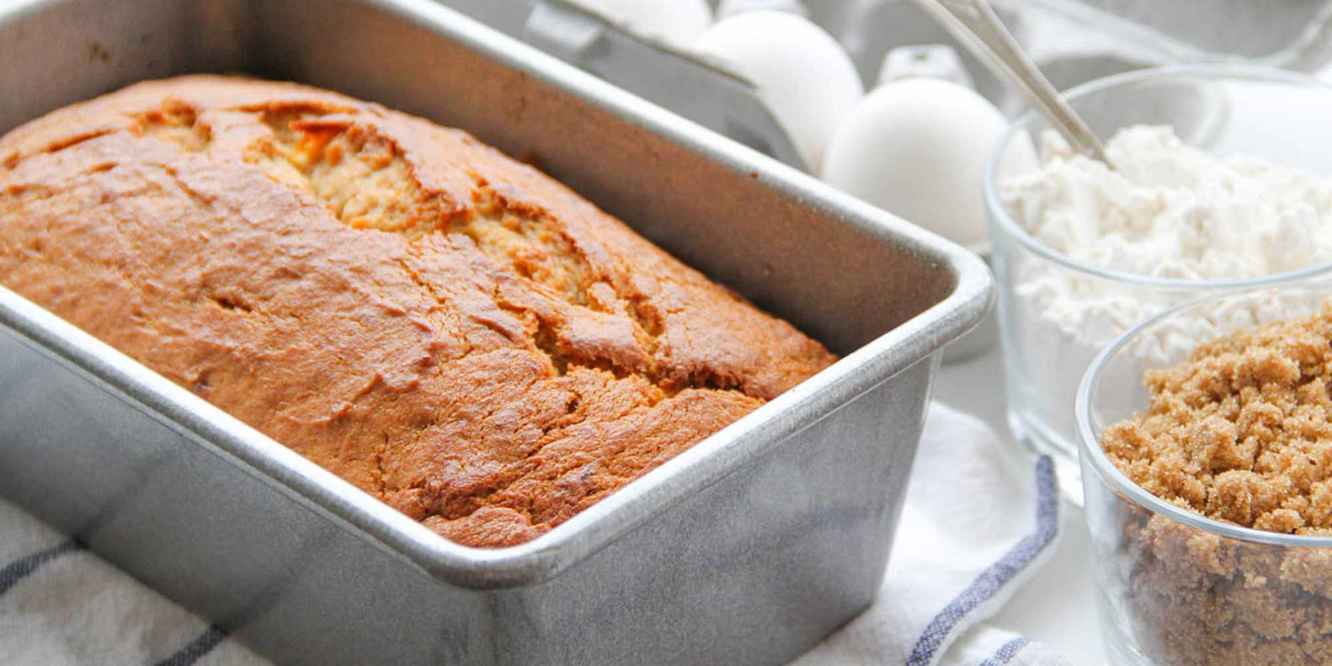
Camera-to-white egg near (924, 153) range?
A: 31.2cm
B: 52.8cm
B
